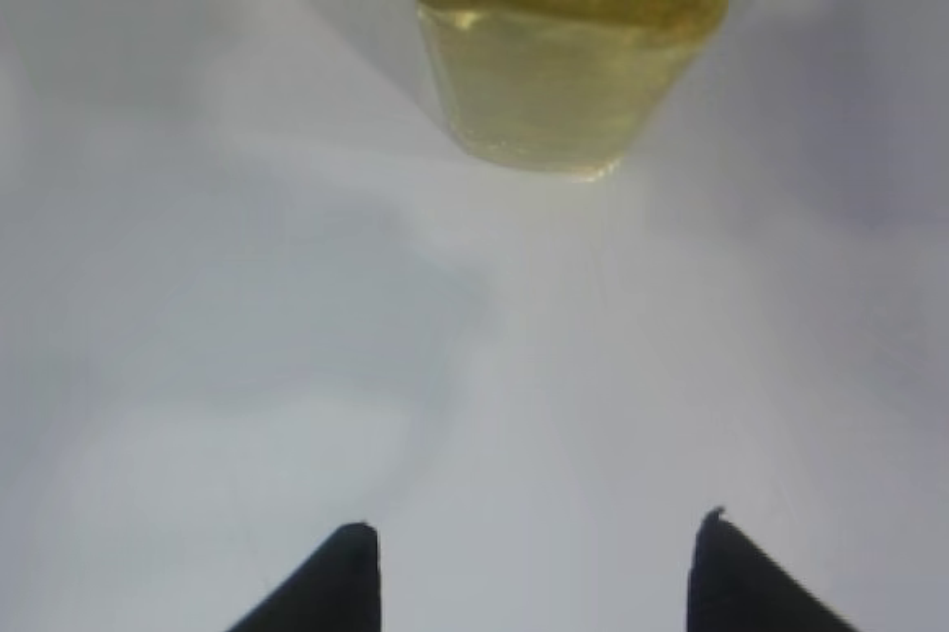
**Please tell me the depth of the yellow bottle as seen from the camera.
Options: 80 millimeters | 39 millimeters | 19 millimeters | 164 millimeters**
164 millimeters

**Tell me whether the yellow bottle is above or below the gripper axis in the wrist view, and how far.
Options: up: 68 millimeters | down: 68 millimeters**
up: 68 millimeters

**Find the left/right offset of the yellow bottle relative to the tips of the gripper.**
Right: 3 millimeters.

